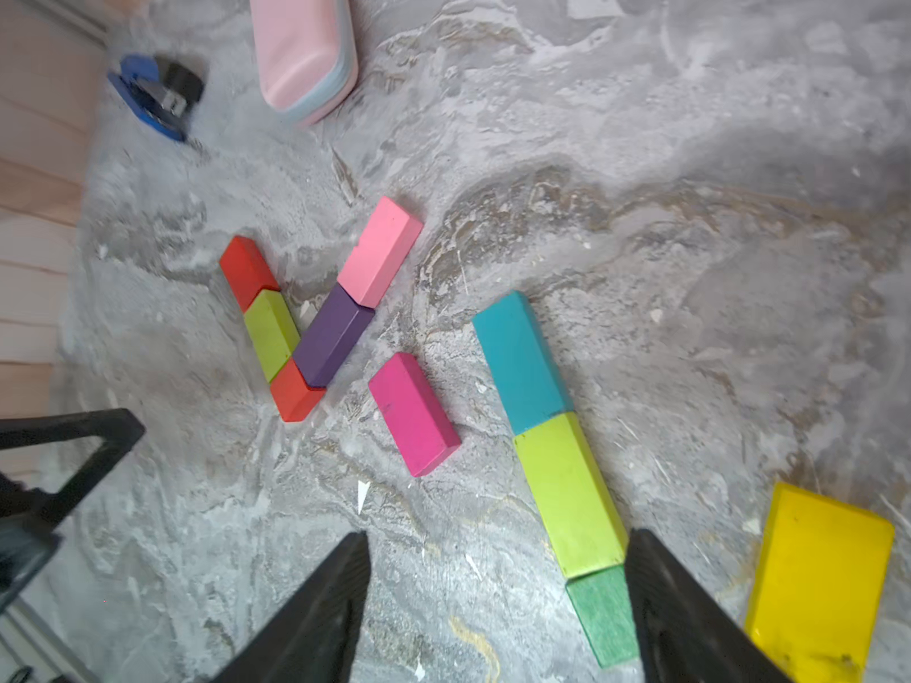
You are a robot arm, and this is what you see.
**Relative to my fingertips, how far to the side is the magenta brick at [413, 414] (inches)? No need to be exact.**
Left: 2 in

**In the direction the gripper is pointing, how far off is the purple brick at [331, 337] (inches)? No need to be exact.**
Roughly 6 in

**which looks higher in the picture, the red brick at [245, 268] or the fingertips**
The red brick at [245, 268]

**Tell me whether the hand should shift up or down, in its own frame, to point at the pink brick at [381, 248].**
Up

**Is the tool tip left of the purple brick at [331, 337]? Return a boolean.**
False

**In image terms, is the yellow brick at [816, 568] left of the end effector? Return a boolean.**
False

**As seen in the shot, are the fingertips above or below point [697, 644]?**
Above

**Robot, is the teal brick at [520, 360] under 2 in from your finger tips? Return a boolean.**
False

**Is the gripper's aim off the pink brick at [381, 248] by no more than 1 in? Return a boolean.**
False

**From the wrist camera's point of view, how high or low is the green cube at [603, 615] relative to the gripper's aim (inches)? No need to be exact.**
Down: 3 in

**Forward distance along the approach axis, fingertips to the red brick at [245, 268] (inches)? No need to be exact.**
Roughly 9 in

